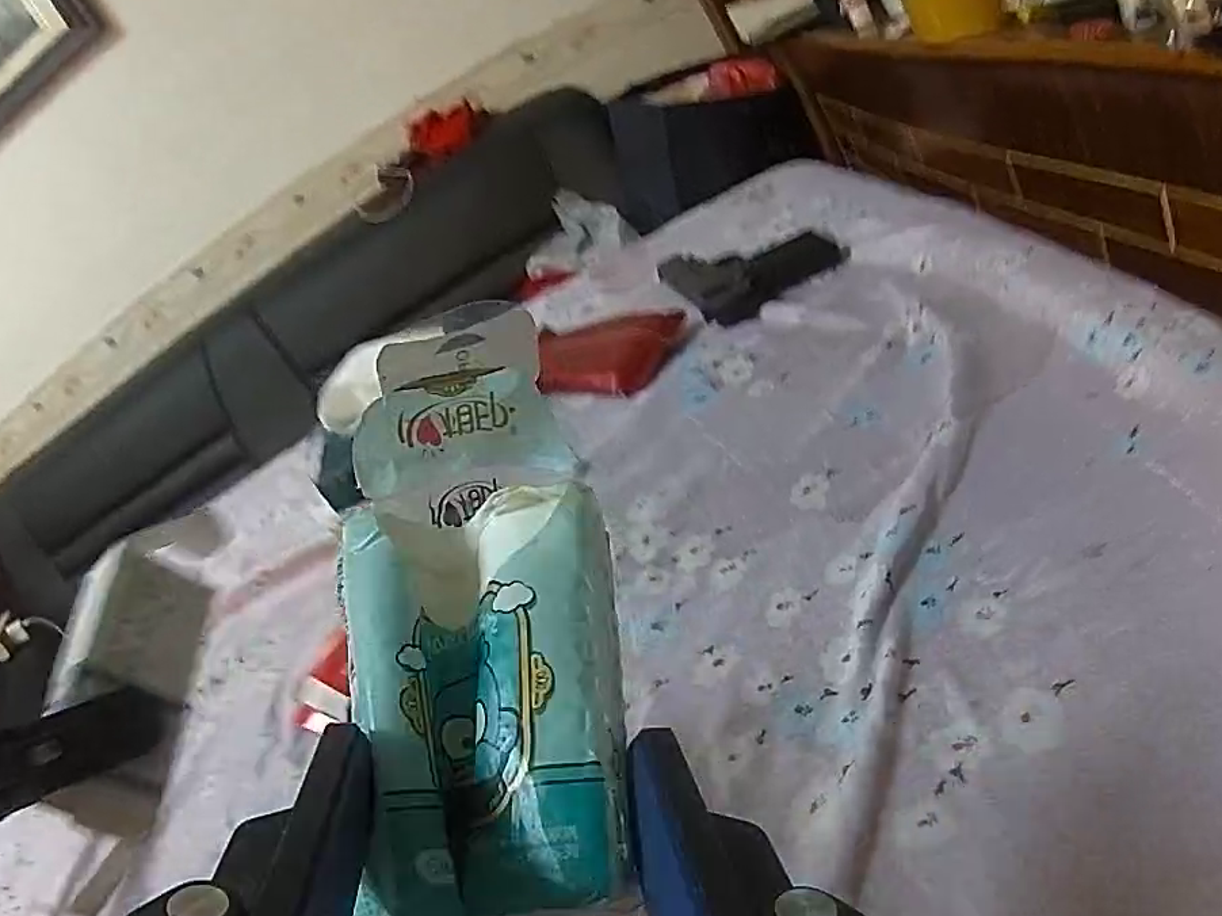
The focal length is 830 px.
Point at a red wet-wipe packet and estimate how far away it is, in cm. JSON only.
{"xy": [617, 355], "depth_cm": 58.4}
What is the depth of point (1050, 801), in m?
0.204
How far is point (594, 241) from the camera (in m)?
1.411
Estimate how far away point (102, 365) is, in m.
1.923
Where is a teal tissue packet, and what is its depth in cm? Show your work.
Position in the image: (481, 625)
Edges: (365, 730), (620, 713)
Size in the image = √((620 - 365)² + (730 - 713)²) = 256 px
True size ≈ 3.6 cm
Distance = focal length × true size / size in the image = 830 × 3.6 / 256 = 11.7 cm
